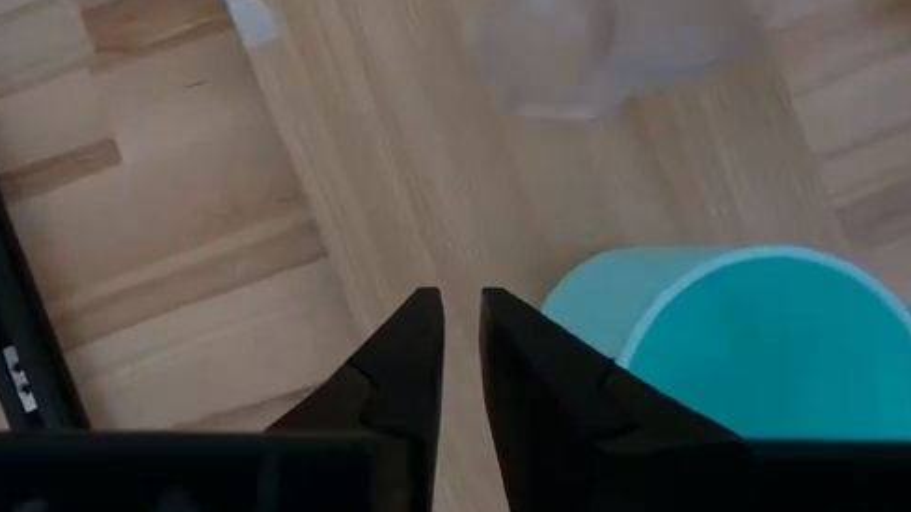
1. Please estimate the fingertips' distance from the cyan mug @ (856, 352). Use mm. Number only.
125
